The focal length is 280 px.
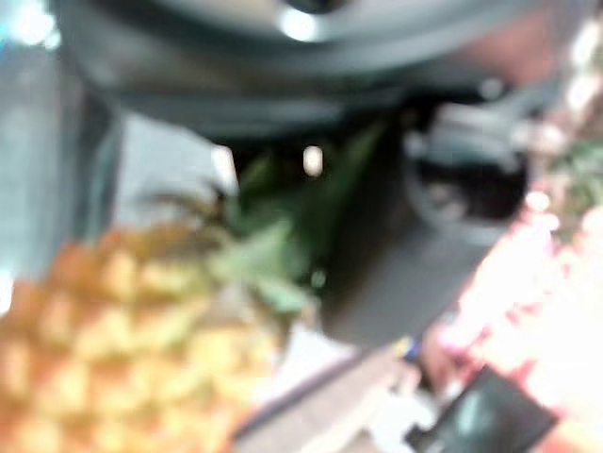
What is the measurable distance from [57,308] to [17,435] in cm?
5.1

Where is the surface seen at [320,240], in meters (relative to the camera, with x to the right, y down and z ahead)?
(0.001, 0.001, 0.076)

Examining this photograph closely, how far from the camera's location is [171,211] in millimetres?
103

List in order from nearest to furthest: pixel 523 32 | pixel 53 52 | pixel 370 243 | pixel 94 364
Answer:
pixel 523 32, pixel 370 243, pixel 94 364, pixel 53 52

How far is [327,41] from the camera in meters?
0.039

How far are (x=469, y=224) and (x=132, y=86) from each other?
6.0cm

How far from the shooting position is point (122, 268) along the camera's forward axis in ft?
0.243

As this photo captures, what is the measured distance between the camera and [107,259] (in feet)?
0.244

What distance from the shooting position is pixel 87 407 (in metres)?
0.088

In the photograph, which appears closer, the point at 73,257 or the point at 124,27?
the point at 124,27

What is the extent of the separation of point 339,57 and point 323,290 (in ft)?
0.189

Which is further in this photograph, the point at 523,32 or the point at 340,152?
the point at 340,152

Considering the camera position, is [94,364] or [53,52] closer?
[94,364]

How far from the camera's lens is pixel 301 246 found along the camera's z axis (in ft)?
0.262

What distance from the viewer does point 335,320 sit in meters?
0.080

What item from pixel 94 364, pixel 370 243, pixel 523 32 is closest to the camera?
pixel 523 32

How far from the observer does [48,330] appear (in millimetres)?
88

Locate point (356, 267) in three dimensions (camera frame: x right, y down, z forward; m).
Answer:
(0.010, 0.007, 0.067)

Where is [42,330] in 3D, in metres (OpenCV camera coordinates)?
(-0.086, 0.029, 0.088)

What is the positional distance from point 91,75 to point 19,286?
0.090 meters

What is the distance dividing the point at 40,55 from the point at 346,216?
0.235m

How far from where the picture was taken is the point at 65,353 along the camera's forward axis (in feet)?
0.294

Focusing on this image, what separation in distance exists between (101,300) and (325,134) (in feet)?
0.222
